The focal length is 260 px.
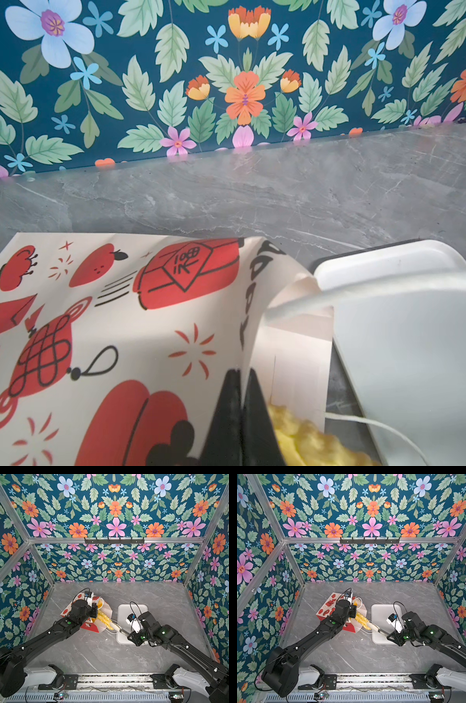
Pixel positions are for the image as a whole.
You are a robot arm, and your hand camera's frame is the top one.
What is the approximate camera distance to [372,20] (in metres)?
0.406

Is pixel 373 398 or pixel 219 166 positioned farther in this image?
pixel 219 166

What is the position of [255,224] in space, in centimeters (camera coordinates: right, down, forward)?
(3.3, -1.2, 38.4)

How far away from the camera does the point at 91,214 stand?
38.5 cm

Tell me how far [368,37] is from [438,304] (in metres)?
0.399

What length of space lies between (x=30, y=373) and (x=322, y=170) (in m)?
0.449

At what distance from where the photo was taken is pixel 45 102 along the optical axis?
0.385 m

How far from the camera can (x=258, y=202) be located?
0.409m

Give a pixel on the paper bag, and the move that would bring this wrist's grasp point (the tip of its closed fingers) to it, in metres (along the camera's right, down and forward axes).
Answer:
(86, 323), offset (-0.106, 0.008, 0.095)

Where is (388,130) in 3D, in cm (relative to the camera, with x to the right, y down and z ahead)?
(34.4, -21.2, 56.3)

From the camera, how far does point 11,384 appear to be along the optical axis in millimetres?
185

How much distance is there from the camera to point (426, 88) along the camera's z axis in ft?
1.699

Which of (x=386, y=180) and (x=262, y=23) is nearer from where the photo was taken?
(x=262, y=23)

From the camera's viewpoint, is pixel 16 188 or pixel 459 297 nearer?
pixel 459 297

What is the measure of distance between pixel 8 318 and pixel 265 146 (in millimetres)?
433

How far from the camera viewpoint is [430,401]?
0.835ft

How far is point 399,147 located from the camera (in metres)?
0.504

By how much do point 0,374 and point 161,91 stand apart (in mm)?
376
